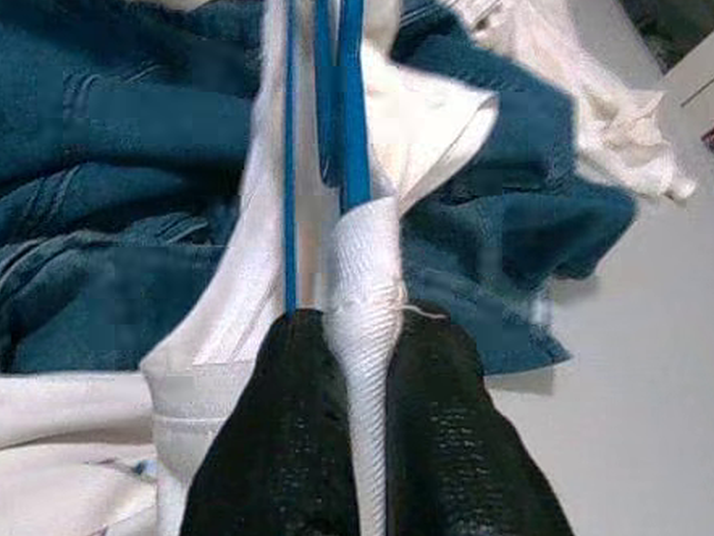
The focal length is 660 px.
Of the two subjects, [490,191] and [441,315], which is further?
[490,191]

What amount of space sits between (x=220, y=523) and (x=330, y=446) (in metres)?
0.013

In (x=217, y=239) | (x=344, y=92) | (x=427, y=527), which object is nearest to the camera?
(x=427, y=527)

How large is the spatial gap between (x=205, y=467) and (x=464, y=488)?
1.05 inches

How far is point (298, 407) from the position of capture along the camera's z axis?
69 mm

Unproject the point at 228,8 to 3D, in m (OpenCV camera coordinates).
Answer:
(-0.070, -0.140, 0.347)

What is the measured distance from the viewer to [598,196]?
41.5 centimetres

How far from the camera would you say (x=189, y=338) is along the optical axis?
5.45 inches

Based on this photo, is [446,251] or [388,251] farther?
[446,251]

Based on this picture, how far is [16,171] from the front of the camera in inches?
9.03

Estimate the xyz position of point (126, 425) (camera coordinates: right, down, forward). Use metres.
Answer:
(-0.078, 0.053, 0.214)

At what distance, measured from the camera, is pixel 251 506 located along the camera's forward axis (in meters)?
0.060

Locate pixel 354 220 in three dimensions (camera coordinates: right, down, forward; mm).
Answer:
(-1, -7, 91)

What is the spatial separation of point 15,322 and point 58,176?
0.203ft

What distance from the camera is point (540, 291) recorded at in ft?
1.429

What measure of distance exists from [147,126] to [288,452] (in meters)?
0.227

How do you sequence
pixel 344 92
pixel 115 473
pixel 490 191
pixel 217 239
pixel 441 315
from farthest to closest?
pixel 490 191 > pixel 217 239 > pixel 115 473 > pixel 344 92 > pixel 441 315

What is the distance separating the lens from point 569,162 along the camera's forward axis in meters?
0.390

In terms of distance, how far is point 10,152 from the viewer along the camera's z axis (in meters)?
0.228

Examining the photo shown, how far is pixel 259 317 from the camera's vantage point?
0.139 meters

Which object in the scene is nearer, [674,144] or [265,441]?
[265,441]

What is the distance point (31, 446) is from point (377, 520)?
160mm
